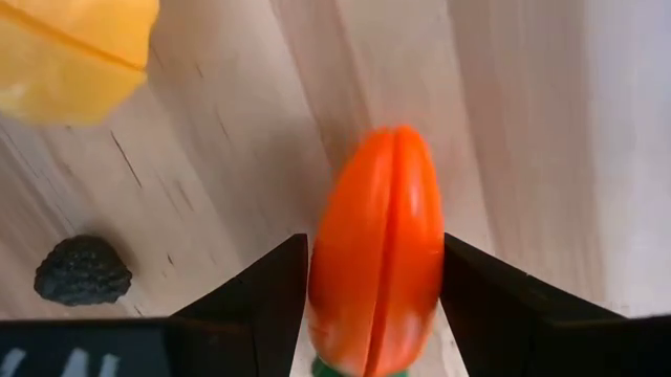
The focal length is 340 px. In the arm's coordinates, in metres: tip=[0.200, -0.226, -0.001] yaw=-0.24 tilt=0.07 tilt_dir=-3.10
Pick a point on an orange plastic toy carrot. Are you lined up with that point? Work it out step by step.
Orange plastic toy carrot: at (375, 270)
Spot straight below the gripper: (374, 246)
Error right in the picture ≈ -0.001 m
Error up in the picture ≈ 0.008 m (as if seen from straight overhead; perspective puts the point's pixel below the landing spot)
Picture right, in the arm's axes = (cos(yaw), sin(yaw)) = (cos(-0.24), sin(-0.24)) = (0.971, -0.238)
Picture up, in the arm's axes = (-sin(yaw), cos(yaw)) = (0.238, 0.971)
Move = error right · picture right + error up · picture up = -0.001 · (0.971, -0.238) + 0.008 · (0.238, 0.971) = (0.001, 0.008) m
New position = tip + move = (0.200, -0.226) + (0.001, 0.008) = (0.201, -0.218) m
Distance to move = √(0.001² + 0.008²) = 0.008 m
Lined up (within 0.02 m)? 0.008 < 0.02, so yes
